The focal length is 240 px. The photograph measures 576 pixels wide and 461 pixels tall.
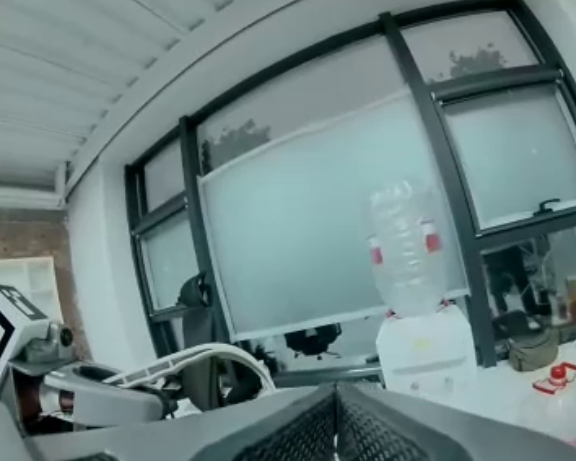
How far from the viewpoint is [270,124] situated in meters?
1.700

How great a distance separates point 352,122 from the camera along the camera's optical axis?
4.634ft

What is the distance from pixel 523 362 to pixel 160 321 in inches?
104.74

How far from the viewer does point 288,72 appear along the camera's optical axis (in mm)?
1660

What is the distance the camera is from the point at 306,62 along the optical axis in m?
1.599

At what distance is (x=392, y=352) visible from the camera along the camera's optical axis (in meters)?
0.652

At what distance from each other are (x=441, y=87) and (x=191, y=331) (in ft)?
6.110

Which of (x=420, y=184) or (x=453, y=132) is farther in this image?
(x=453, y=132)

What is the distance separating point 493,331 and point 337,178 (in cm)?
125.8

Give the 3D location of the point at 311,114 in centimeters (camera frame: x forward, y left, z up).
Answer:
(155.5, -13.6, 76.1)

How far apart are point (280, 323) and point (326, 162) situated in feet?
3.554

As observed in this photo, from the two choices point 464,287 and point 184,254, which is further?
point 184,254

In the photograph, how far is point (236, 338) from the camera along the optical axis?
174.1cm

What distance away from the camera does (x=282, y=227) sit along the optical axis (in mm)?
1588

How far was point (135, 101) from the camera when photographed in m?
1.848

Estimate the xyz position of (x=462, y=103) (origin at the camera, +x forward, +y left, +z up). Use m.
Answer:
(1.106, -0.948, 0.760)

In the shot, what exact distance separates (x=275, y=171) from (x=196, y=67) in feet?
3.162

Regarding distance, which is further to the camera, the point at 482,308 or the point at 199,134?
the point at 199,134

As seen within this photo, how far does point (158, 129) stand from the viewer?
2085mm

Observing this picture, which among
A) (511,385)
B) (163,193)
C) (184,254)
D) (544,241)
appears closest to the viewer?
(511,385)

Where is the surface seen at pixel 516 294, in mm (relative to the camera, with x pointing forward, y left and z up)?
(952, -1243, -322)

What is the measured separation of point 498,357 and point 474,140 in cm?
120.9

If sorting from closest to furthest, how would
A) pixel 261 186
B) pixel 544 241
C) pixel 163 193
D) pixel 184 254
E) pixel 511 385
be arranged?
1. pixel 511 385
2. pixel 544 241
3. pixel 261 186
4. pixel 184 254
5. pixel 163 193
